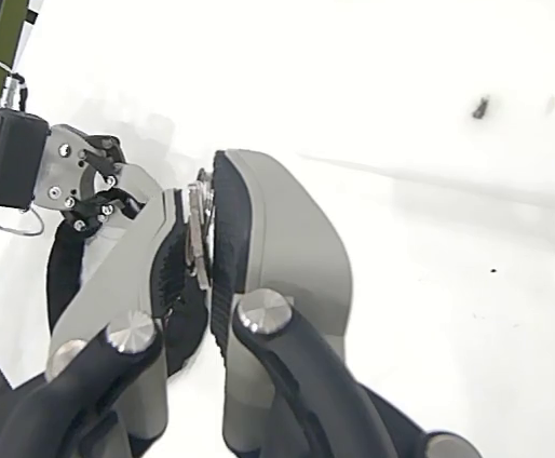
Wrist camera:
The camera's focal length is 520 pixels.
What is the distance between the camera and the point at (110, 265)? (in centimeters)
Answer:
Roughly 10.2 centimetres.
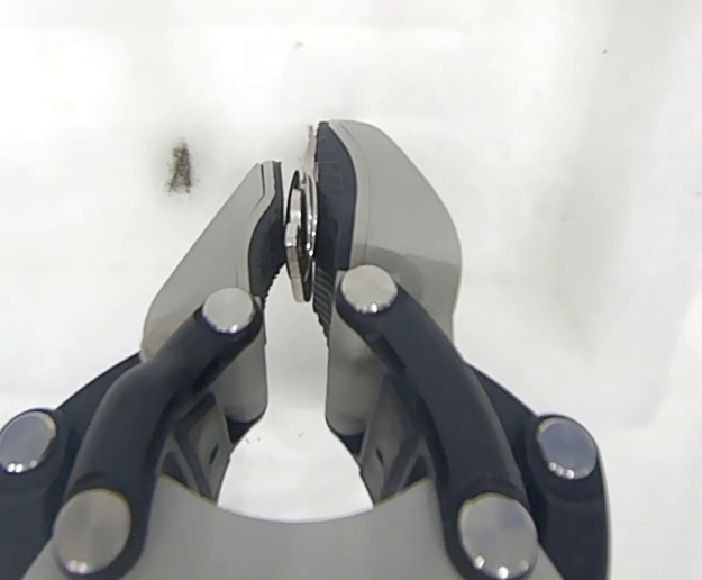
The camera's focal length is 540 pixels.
What is the distance between the camera and the point at (525, 19)? (in centimeters)
Answer:
Roughly 14.0 centimetres.
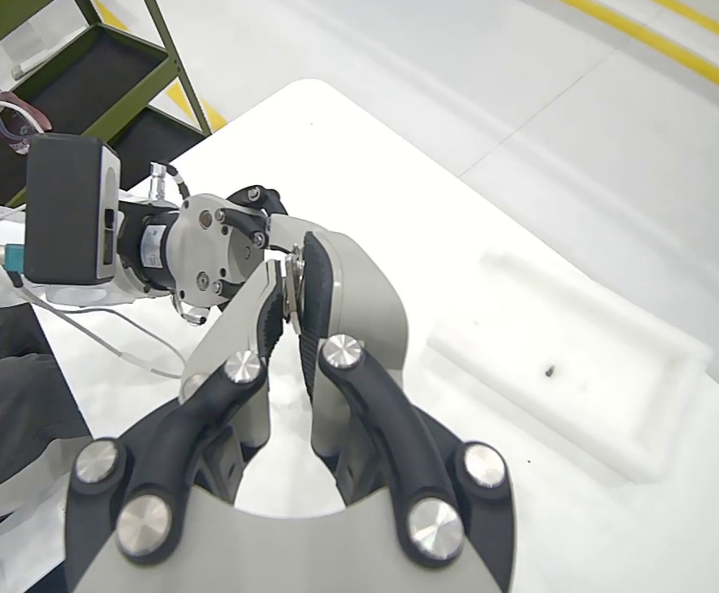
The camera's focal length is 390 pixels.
What is the distance between the camera and the point at (179, 39)? (in centimeters)
Answer:
Roughly 164.9 centimetres.
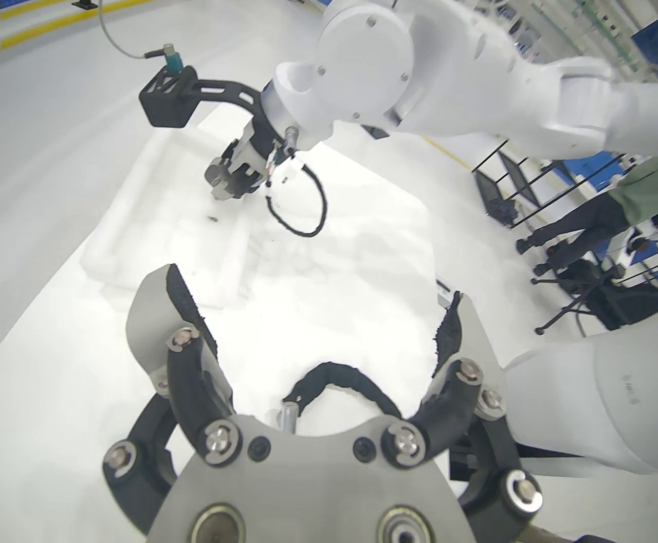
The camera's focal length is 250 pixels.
What is the distance between the camera and the point at (269, 261)? (in centimeters)
Answer:
Roughly 40.5 centimetres.
